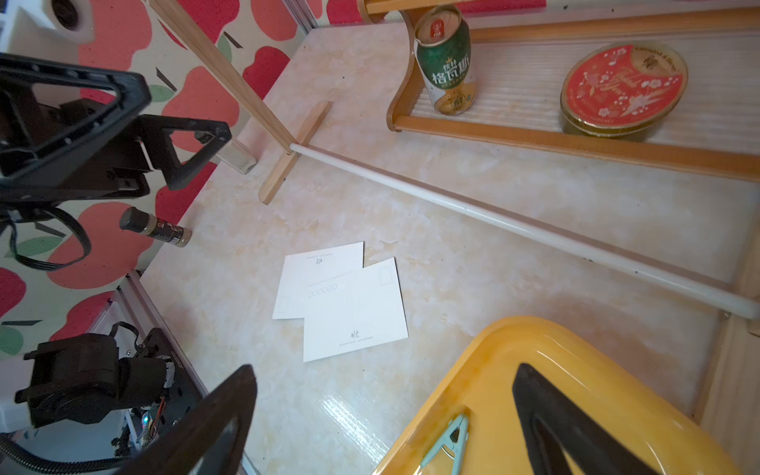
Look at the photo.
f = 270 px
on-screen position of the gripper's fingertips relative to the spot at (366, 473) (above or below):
Above.
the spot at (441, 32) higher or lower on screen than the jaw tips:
Higher.
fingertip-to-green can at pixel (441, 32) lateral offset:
Right by 6.5cm.
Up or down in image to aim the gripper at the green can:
Up.
